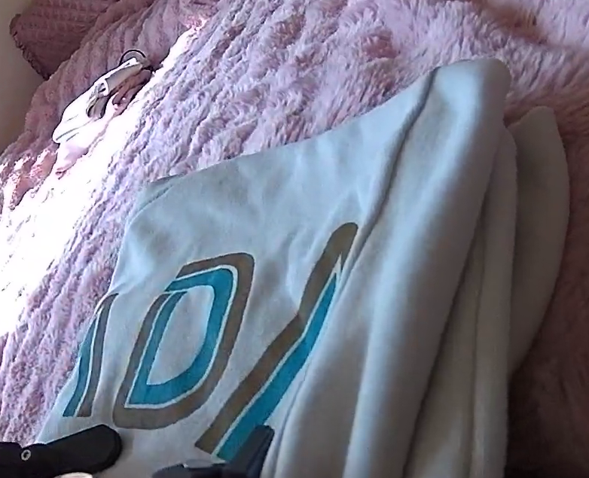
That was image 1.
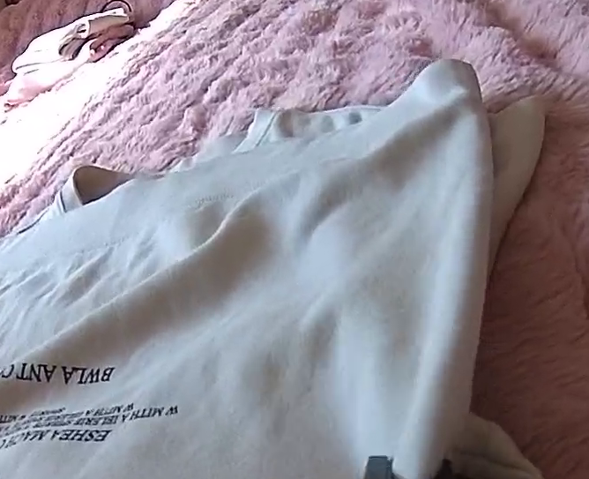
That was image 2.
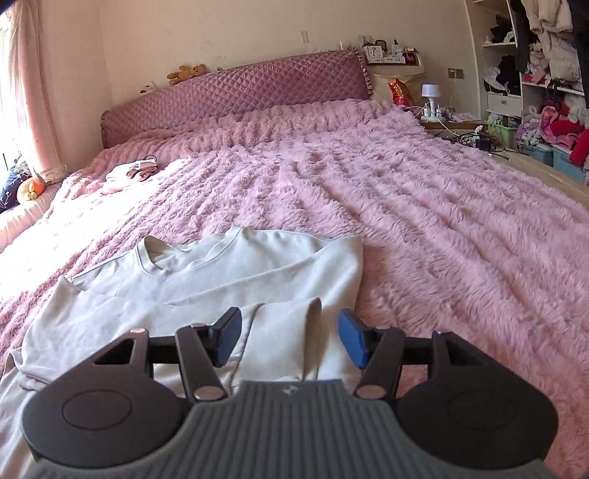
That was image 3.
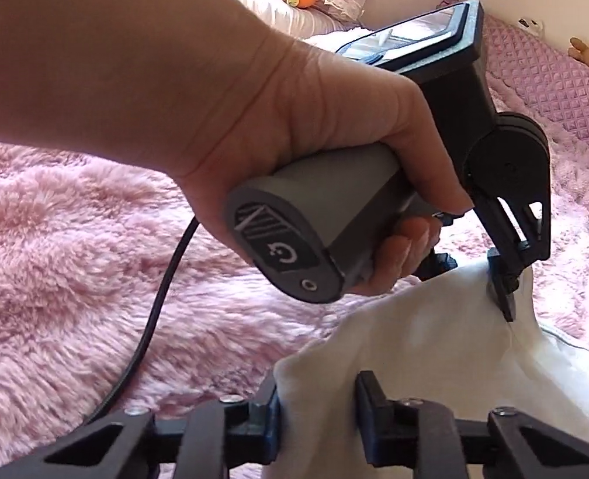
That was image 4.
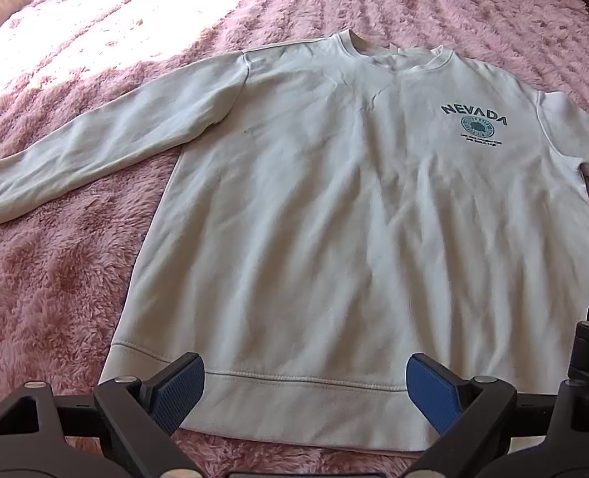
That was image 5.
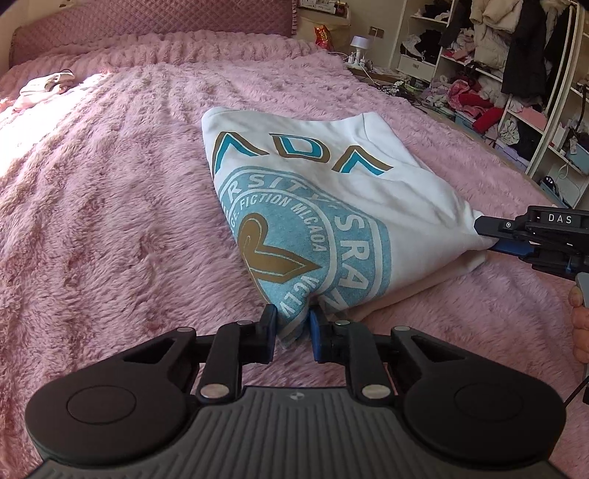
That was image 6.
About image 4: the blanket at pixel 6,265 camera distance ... 175 mm
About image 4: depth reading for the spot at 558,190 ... 1161 mm
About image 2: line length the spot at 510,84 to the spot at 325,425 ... 269 mm
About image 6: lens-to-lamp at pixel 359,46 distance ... 1211 mm
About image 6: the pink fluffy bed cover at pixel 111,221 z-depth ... 214 mm
